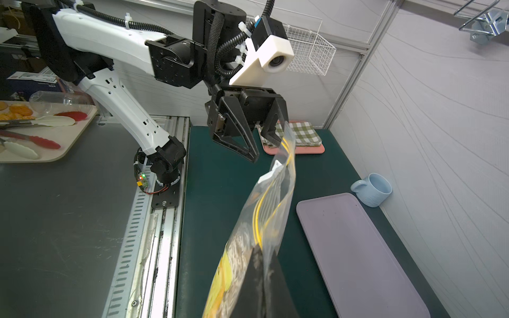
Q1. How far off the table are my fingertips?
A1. 42.9 cm

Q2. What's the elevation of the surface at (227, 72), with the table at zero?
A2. 41.4 cm

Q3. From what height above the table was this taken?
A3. 52.9 cm

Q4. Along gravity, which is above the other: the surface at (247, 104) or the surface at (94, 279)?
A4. the surface at (247, 104)

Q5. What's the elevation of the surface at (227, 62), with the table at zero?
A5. 42.0 cm

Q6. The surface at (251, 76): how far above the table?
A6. 42.1 cm

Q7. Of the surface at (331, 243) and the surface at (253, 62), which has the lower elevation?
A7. the surface at (331, 243)

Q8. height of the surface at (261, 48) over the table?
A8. 46.1 cm

